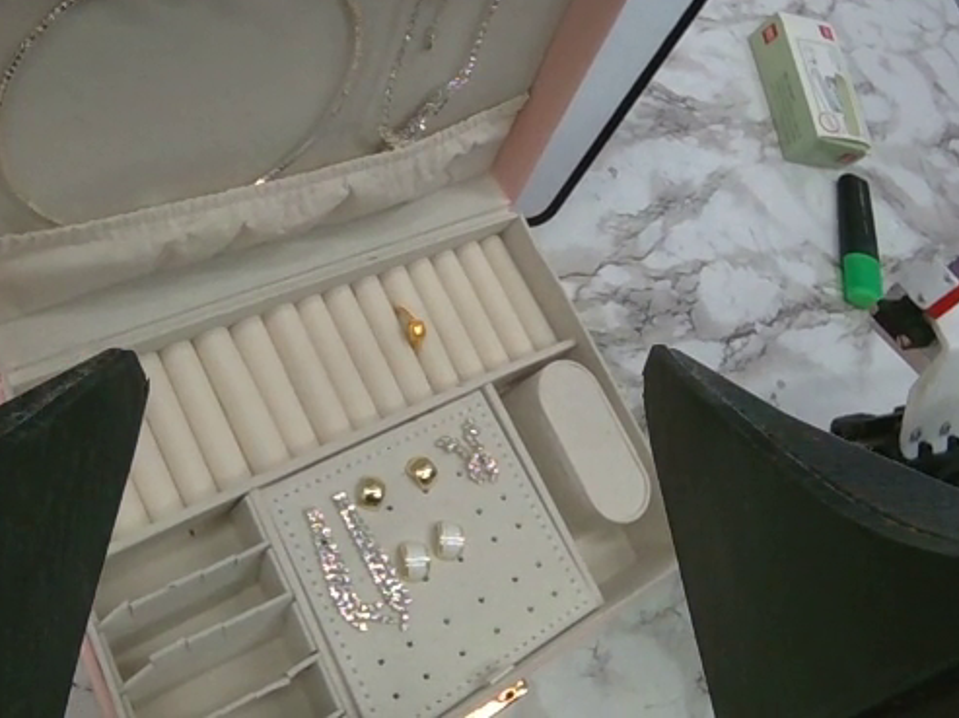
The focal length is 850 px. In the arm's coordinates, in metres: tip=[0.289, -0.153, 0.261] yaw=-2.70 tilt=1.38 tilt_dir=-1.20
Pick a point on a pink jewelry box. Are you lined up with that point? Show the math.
Pink jewelry box: pixel (174, 80)
Where the gripper would land, going straight down: (217, 540)
Offset right in the image ≈ -0.044 m
Offset up in the image ≈ 0.107 m
Image right, in the arm's axes = (cos(yaw), sin(yaw)) = (cos(-2.70), sin(-2.70)) = (-0.904, -0.427)
Image up, in the arm's axes = (-sin(yaw), cos(yaw)) = (0.427, -0.904)
Move = offset right × image right + offset up × image up = -0.044 × (-0.904, -0.427) + 0.107 × (0.427, -0.904) = (0.085, -0.078) m
Target = tip + move = (0.289, -0.153) + (0.085, -0.078) = (0.374, -0.231) m
Length of the move = √(0.085² + (-0.078)²) = 0.115 m
Lined up (within 0.02 m)? 0.115 ≥ 0.02, so no
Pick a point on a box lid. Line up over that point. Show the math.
Box lid: pixel (123, 61)
Where the gripper would land, going straight down: (217, 540)
Offset right in the image ≈ -0.057 m
Offset up in the image ≈ 0.101 m
Image right, in the arm's axes = (cos(yaw), sin(yaw)) = (cos(-2.70), sin(-2.70)) = (-0.904, -0.427)
Image up, in the arm's axes = (-sin(yaw), cos(yaw)) = (0.427, -0.904)
Move = offset right × image right + offset up × image up = -0.057 × (-0.904, -0.427) + 0.101 × (0.427, -0.904) = (0.095, -0.067) m
Target = tip + move = (0.289, -0.153) + (0.095, -0.067) = (0.384, -0.220) m
Length of the move = √(0.095² + (-0.067)²) = 0.116 m
Lined up to begin with (within 0.02 m)? 0.116 ≥ 0.02, so no
